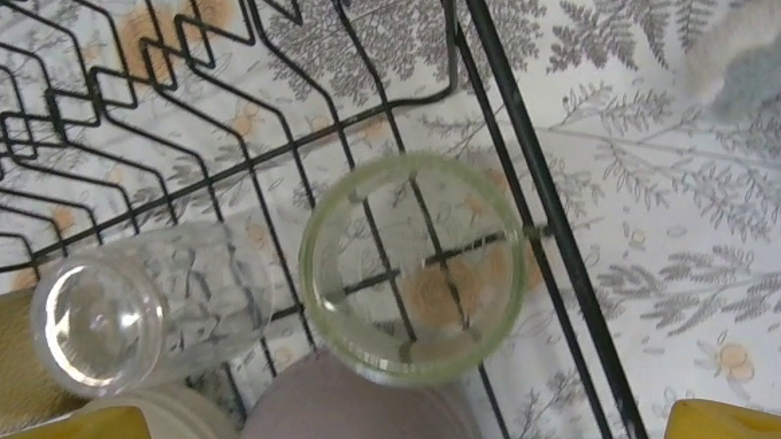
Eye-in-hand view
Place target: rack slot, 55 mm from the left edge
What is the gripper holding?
Nothing

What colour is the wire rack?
Black

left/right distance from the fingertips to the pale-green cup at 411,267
Taken left-right from the claw, the pale-green cup at 411,267 is located 0.5cm right.

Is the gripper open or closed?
Open

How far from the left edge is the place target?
The place target is 55 mm from the left edge.

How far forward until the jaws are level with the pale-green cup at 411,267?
The axial distance from the jaws to the pale-green cup at 411,267 is 16.8cm.

